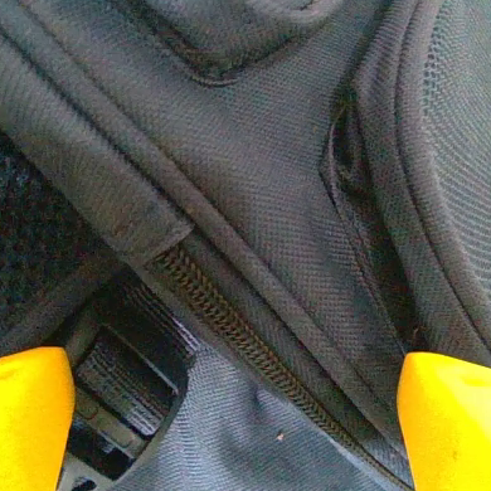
measured fingertip distance to the student bag at (246, 137) (cm): 5
sideways alignment to the black buckle at (126, 383) (cm; count right as positive): -2
the black buckle at (126, 383) distance from lens (cm): 10
